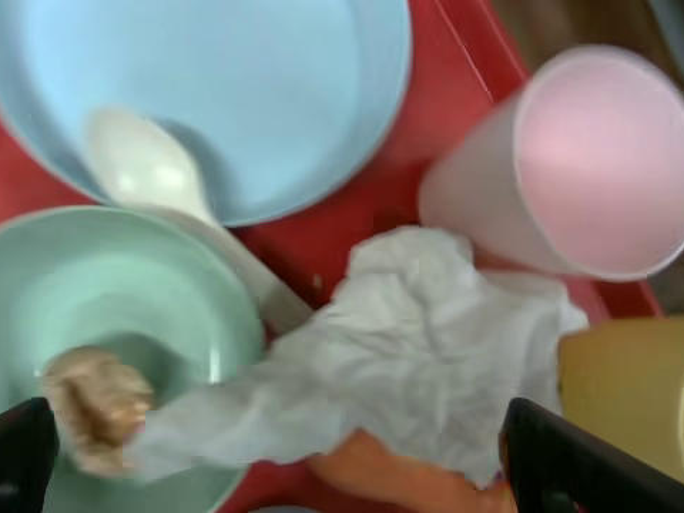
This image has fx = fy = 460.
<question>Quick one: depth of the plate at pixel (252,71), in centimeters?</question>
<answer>I'd say 21.8 cm.</answer>
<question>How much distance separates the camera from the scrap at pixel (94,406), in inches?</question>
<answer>It's 6.8 in away.</answer>
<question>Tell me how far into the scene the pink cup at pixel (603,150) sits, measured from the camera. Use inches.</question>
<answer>The pink cup at pixel (603,150) sits about 6.3 in away.</answer>
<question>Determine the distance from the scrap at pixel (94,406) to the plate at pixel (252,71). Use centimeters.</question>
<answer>Straight line: 16.1 cm.</answer>
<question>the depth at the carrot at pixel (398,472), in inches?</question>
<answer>7.2 in from the camera.</answer>
